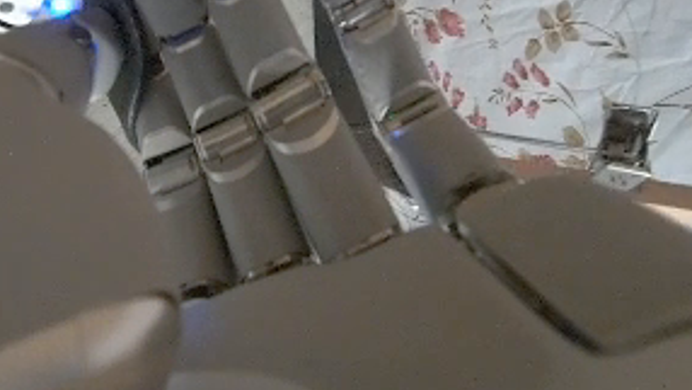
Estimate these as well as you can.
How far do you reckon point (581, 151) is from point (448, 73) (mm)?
It's about 172 mm.
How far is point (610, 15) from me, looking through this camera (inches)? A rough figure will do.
That's 22 in.
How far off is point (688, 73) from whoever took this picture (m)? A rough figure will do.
That's 0.54 m.
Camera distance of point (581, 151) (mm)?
Its depth is about 637 mm.
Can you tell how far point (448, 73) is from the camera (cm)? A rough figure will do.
Roughly 72 cm.
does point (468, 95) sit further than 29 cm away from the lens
Yes.
